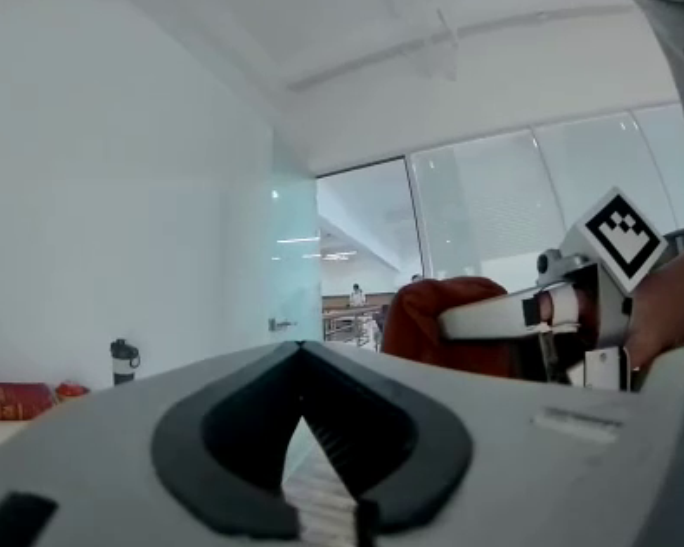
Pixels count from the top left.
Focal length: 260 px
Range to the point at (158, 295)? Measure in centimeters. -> about 97.1 centimeters
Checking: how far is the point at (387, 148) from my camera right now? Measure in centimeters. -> about 241.0 centimeters
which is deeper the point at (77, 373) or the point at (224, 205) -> the point at (224, 205)
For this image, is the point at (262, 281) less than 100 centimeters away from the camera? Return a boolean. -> false
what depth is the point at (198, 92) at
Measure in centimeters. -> about 114.1 centimeters
